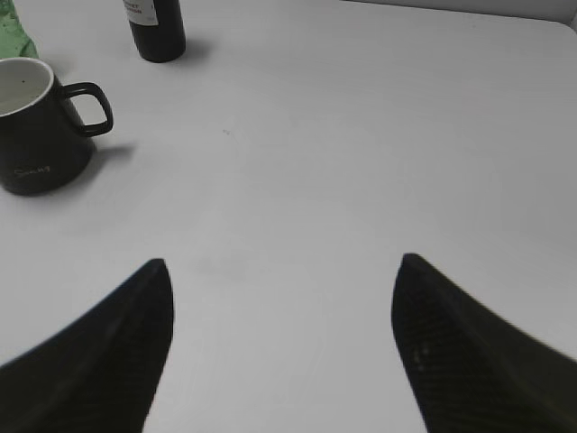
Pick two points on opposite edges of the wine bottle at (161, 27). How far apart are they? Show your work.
Real size ≈ 5.6 cm
Opposite edges: (133, 33), (182, 24)
Size in pixels = √((182 - 133)² + (33 - 24)²) = 50 px
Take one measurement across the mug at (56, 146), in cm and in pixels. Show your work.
Real size ≈ 9.4 cm
Opposite edges: (56, 78), (56, 187)
Size in pixels = 187 - 78 = 109 px
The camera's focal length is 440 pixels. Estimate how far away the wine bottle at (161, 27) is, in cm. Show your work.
Distance from the camera = focal length · real size / size in pixels = 440 · 5.6 / 50 = 49.3 cm
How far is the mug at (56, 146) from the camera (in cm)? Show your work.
Distance from the camera = focal length · real size / size in pixels = 440 · 9.4 / 109 = 37.9 cm
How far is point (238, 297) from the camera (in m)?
0.337
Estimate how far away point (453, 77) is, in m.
0.513
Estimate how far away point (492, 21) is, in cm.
58.8
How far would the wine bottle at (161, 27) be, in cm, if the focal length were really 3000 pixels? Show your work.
Distance from the camera = focal length · real size / size in pixels = 3000 · 5.6 / 50 = 336.0 cm
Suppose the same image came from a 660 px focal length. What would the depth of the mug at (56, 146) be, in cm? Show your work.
Distance from the camera = focal length · real size / size in pixels = 660 · 9.4 / 109 = 56.9 cm
